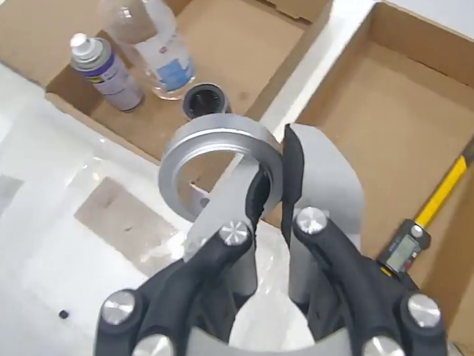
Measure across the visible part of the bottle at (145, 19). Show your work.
Physical span: about 6.0 cm
Endpoints: (118, 41), (166, 3)
Apparent span = sqrt((166 - 118)^2 + (41 - 3)^2) = 61 px
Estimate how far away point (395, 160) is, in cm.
37.1
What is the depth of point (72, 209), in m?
0.350
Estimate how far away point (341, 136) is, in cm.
38.3
